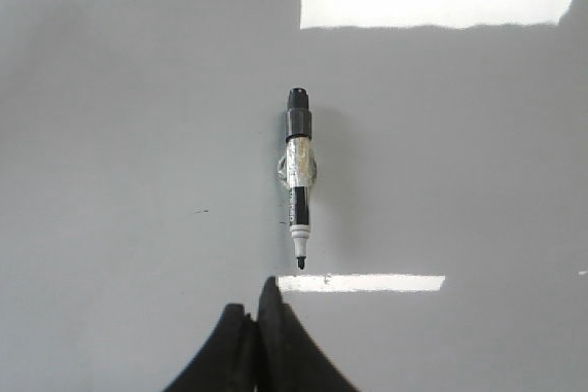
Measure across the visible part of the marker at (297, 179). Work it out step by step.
True size ≈ 12.9 cm
Edges: (297, 88), (297, 262)
Apparent size = 262 − 88 = 174 px
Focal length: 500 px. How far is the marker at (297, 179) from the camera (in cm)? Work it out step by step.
Depth = focal length × true size ÷ apparent size = 500 × 12.9 ÷ 174 = 37.1 cm
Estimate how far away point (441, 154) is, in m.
0.390
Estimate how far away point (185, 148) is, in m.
0.389
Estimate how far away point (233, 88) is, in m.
0.399
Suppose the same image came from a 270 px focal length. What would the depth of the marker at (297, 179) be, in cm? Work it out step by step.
Depth = focal length × true size ÷ apparent size = 270 × 12.9 ÷ 174 = 20.0 cm
